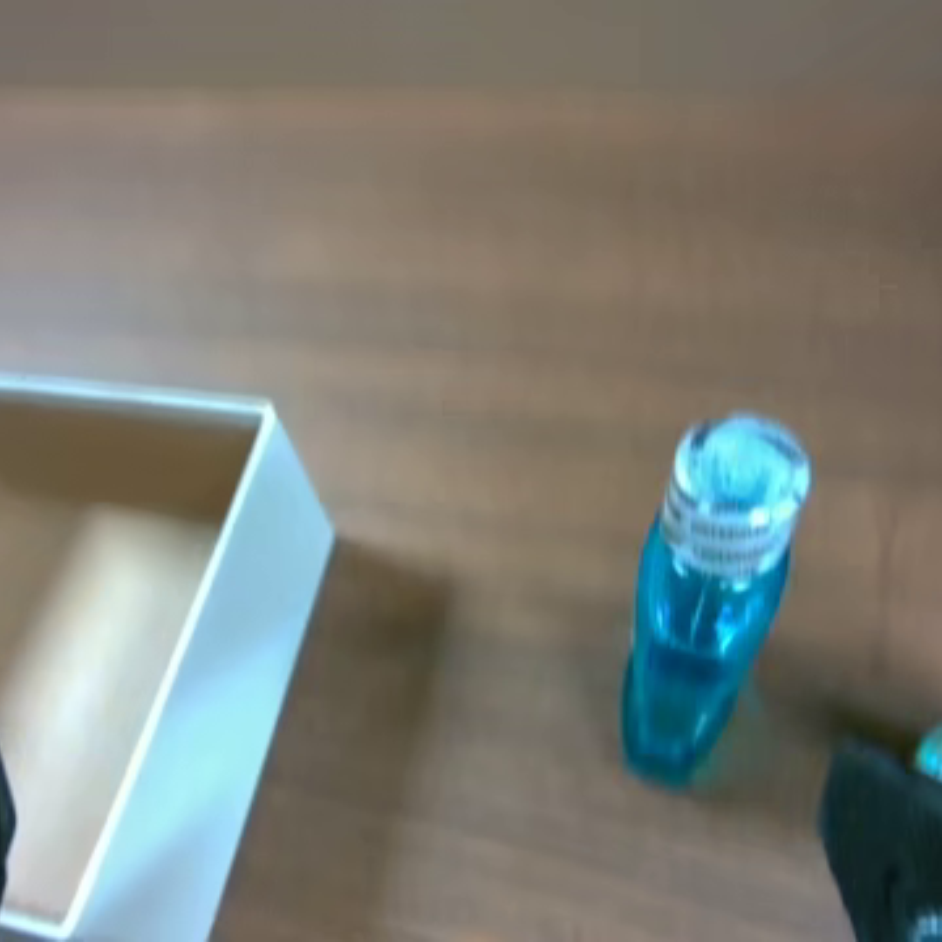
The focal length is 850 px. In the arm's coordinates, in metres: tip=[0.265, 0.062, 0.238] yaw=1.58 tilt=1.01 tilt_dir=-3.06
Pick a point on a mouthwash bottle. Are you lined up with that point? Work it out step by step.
Mouthwash bottle: pixel (720, 535)
Where the gripper would land, going straight down: below the picture
Offset right in the picture ~ 0.057 m
Offset up in the picture ~ 0.073 m
Picture right, in the arm's axes = (cos(yaw), sin(yaw)) = (cos(1.58), sin(1.58)) = (-0.009, 1.000)
Picture up, in the arm's axes = (-sin(yaw), cos(yaw)) = (-1.000, -0.009)
Move = offset right * picture right + offset up * picture up = 0.057 * (-0.009, 1.000) + 0.073 * (-1.000, -0.009) = (-0.074, 0.056) m
Goal = tip + move = (0.265, 0.062) + (-0.074, 0.056) = (0.191, 0.118) m
Length of the move = sqrt((-0.074)**2 + 0.056**2) = 0.093 m
Lined up (within 0.02 m)? 0.093 >= 0.02, so no
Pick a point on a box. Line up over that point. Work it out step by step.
Box: pixel (35, 574)
Where the gripper would land, going straight down: below the picture
Offset right in the picture ~ -0.230 m
Offset up in the picture ~ 0.161 m
Picture right, in the arm's axes = (cos(yaw), sin(yaw)) = (cos(1.58), sin(1.58)) = (-0.009, 1.000)
Picture up, in the arm's axes = (-sin(yaw), cos(yaw)) = (-1.000, -0.009)
Move = offset right * picture right + offset up * picture up = -0.230 * (-0.009, 1.000) + 0.161 * (-1.000, -0.009) = (-0.159, -0.231) m
Goal = tip + move = (0.265, 0.062) + (-0.159, -0.231) = (0.106, -0.169) m
Length of the move = sqrt((-0.159)**2 + (-0.231)**2) = 0.280 m
Already lined up (within 0.02 m)? 0.280 >= 0.02, so no
